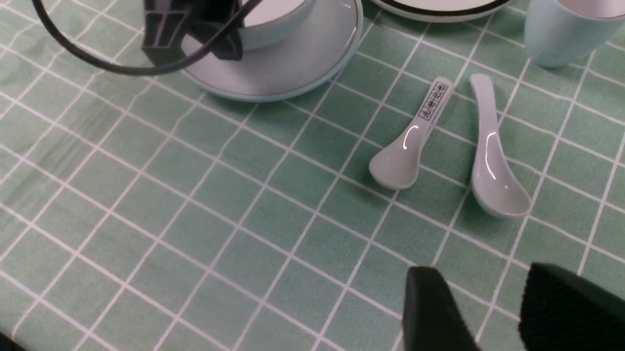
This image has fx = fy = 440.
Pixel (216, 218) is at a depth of 0.352 metres.
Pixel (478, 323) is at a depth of 0.317 metres.
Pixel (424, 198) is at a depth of 0.356 metres.
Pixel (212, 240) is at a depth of 0.345 metres.
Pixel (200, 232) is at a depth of 0.348 metres.
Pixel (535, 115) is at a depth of 0.384 metres.
